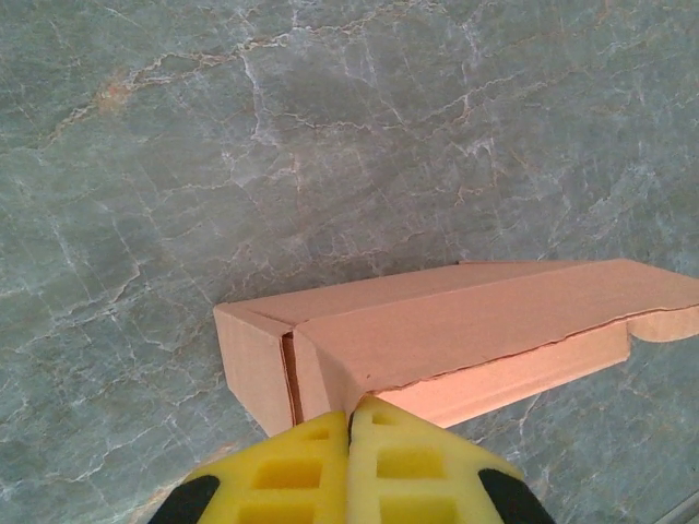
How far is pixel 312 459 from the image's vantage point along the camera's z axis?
0.066 meters

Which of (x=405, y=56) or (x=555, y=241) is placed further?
(x=555, y=241)

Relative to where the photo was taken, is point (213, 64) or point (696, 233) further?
point (696, 233)

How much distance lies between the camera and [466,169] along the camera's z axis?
0.886ft

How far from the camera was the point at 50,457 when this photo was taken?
6.86 inches

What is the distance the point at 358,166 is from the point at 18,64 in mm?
153

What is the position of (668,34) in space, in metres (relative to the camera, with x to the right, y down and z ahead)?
(0.281, -0.198, 0.369)

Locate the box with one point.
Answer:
[459, 329]

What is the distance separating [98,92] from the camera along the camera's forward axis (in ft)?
0.585

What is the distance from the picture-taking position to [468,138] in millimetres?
270

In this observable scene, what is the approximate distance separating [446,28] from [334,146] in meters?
0.110

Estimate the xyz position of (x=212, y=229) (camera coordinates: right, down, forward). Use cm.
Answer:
(-6.2, -1.6, 20.1)

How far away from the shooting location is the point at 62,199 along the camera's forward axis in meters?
0.173

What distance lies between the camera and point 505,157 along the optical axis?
28.5cm

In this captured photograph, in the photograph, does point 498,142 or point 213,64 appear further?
point 498,142

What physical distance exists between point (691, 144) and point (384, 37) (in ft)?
1.096

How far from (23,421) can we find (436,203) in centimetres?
22.7

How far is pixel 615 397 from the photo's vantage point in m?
0.349
